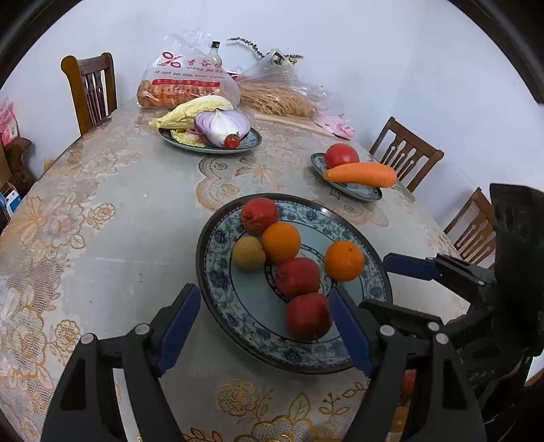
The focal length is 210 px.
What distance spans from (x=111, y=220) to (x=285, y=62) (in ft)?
2.276

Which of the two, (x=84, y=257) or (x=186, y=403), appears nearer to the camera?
(x=186, y=403)

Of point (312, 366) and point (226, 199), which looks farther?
point (226, 199)

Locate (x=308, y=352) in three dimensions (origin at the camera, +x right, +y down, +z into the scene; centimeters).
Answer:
(3.0, 7.9, 11.8)

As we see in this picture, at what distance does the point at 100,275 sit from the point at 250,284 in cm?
11.7

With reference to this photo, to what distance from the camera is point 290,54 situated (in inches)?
31.48

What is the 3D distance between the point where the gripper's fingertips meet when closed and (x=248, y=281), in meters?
0.023

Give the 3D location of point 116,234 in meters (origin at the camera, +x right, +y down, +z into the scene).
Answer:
(-0.127, 0.002, 0.148)

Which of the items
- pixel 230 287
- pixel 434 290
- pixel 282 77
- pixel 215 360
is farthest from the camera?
pixel 282 77

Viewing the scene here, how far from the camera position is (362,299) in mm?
165

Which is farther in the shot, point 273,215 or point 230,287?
point 273,215

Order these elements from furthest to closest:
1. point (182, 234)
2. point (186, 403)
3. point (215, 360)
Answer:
point (182, 234) → point (215, 360) → point (186, 403)

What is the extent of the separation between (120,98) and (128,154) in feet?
3.175

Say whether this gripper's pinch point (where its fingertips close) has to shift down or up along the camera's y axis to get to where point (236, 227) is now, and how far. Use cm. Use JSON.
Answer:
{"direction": "up", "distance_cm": 3.9}

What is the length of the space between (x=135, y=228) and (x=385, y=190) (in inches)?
18.40

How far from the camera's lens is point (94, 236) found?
0.455ft

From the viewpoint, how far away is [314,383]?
0.365 feet

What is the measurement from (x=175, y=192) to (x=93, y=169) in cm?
13.5

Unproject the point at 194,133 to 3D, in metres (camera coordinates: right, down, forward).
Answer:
(-0.097, -0.141, 0.262)

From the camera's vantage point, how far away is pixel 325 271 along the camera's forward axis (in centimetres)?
17.8

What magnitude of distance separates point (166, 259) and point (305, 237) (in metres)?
0.130

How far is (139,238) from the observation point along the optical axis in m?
0.154

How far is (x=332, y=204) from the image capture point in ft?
0.911

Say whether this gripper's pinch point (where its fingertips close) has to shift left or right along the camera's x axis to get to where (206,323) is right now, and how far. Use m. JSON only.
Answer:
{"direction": "left", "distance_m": 0.037}

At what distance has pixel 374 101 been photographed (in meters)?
1.091

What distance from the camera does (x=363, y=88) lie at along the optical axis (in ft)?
3.321

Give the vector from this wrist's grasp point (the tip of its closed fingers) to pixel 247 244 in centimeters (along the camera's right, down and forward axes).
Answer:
(-1.1, -2.6, 1.7)
